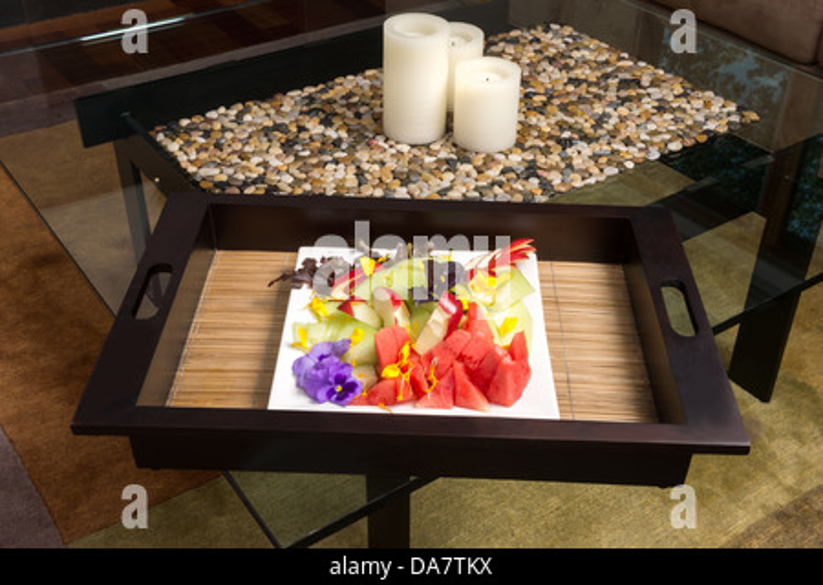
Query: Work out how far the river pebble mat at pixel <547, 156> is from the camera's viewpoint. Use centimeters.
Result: around 175.6 cm
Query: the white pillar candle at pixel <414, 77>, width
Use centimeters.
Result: around 7.6 cm
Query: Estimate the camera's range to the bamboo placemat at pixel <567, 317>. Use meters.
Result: around 1.367 m
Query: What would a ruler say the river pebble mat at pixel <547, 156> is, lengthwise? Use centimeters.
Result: around 70.6 cm
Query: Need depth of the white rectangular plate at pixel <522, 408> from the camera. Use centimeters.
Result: around 124.8 cm
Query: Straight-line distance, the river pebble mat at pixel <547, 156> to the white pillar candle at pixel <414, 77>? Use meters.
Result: around 0.183 m
